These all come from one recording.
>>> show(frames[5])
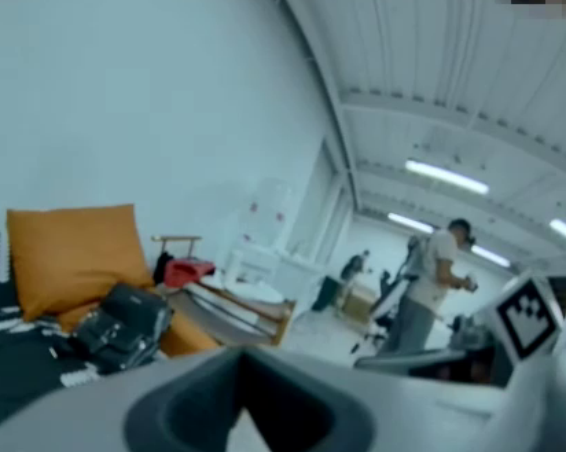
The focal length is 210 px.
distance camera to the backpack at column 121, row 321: 489 mm
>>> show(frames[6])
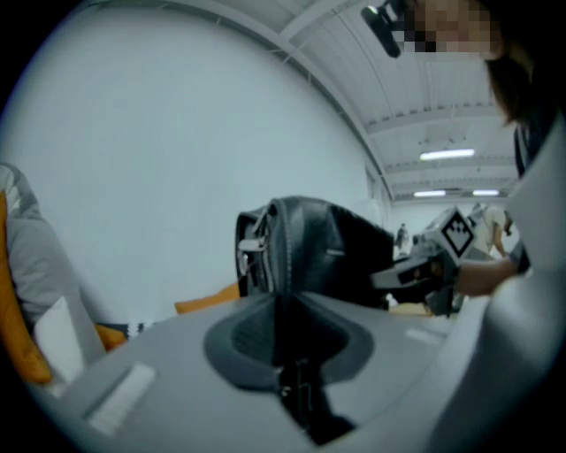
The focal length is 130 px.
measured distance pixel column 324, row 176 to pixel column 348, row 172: 624 mm
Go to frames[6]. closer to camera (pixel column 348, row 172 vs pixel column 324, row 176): Pixel column 324, row 176
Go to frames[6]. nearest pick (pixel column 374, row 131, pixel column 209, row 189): Pixel column 209, row 189
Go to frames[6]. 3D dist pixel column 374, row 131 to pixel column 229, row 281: 2760 mm
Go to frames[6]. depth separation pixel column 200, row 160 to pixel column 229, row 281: 87 mm
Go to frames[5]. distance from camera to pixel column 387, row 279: 3169 mm
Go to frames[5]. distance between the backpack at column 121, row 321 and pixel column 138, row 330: 65 mm
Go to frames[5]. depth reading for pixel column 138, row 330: 496 mm
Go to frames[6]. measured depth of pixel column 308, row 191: 912 mm
